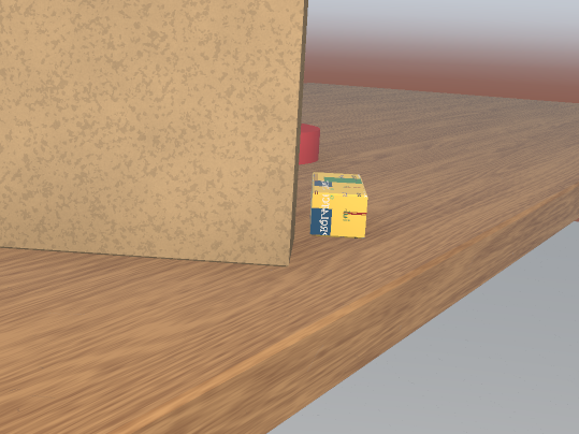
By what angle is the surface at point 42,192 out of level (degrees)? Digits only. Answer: 90
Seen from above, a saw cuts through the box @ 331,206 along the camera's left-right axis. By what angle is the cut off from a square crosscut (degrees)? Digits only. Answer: 1
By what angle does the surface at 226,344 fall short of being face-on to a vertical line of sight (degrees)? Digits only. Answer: 0
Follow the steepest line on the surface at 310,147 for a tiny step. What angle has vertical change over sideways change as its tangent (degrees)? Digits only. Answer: 90
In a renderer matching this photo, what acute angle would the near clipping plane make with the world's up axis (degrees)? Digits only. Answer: 11
